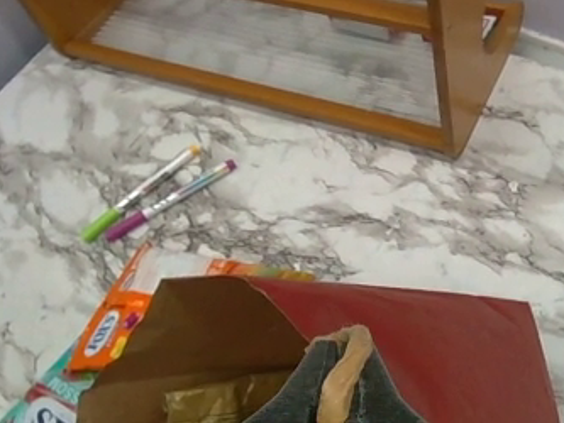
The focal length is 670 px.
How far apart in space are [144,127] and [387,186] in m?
0.278

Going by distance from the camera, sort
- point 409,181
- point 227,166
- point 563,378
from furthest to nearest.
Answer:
point 227,166 → point 409,181 → point 563,378

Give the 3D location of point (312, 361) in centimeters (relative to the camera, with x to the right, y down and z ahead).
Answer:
(0.6, 2.8, 12.5)

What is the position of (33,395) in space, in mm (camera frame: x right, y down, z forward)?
(-200, 149, 556)

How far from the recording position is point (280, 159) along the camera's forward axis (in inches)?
26.18

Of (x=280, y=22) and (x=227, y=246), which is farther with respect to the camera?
(x=280, y=22)

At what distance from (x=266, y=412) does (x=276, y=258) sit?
1.655 ft

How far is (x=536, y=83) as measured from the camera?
0.633 meters

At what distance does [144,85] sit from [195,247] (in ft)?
0.770

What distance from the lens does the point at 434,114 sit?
637mm

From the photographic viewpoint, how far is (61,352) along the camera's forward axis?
61.2 centimetres

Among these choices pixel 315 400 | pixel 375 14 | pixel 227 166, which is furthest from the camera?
pixel 227 166

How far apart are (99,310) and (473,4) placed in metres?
0.393

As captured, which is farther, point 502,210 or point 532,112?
point 532,112

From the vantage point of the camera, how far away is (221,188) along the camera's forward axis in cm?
66.5

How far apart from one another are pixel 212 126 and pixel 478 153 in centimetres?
27.5

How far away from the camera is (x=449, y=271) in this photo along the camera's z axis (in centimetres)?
54.7

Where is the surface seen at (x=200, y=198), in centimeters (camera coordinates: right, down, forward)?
(-7.7, -1.1, 66.5)

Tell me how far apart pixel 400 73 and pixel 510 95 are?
11.5 centimetres

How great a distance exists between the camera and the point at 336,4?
52.6 cm

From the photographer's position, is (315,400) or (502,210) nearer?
(315,400)

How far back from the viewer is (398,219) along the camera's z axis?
590 mm

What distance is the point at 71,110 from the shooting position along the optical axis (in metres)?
0.785
